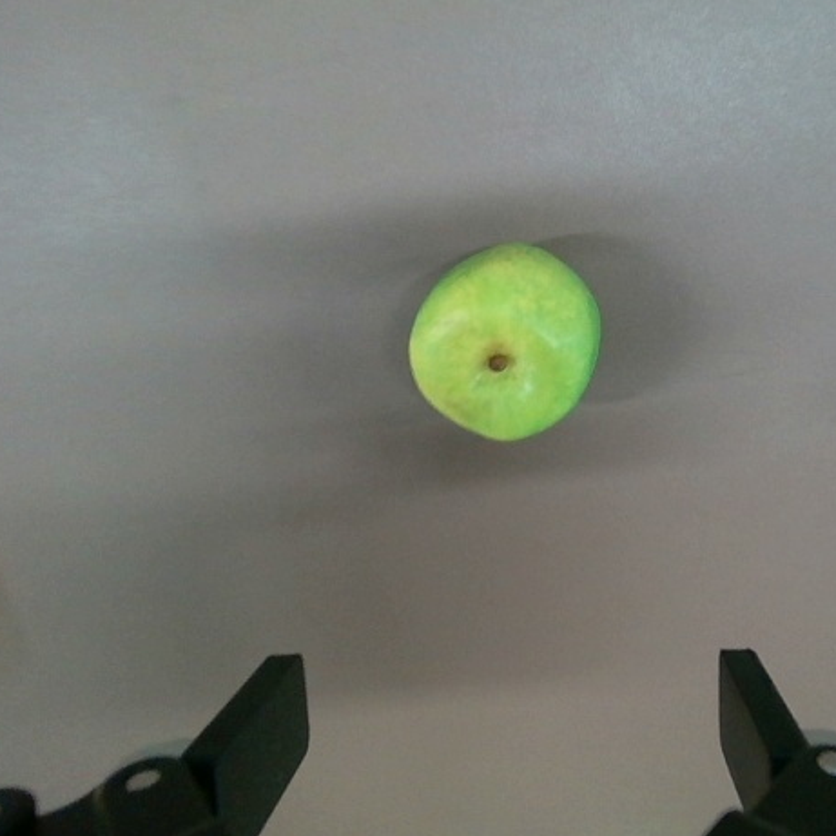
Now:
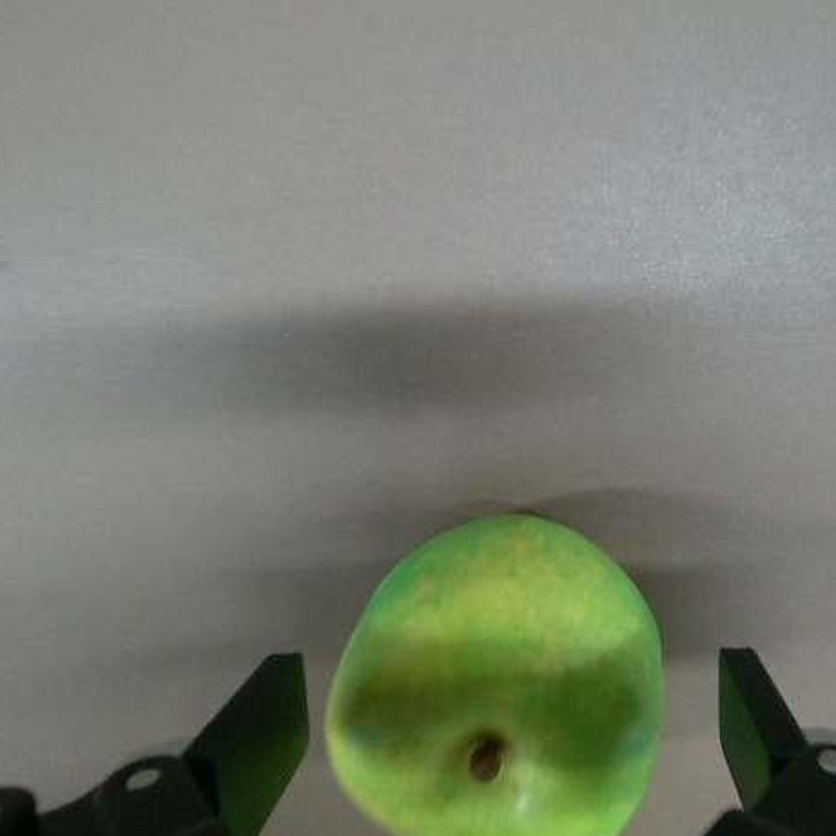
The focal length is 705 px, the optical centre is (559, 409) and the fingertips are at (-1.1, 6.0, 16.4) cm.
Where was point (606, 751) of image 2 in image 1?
[566, 361]
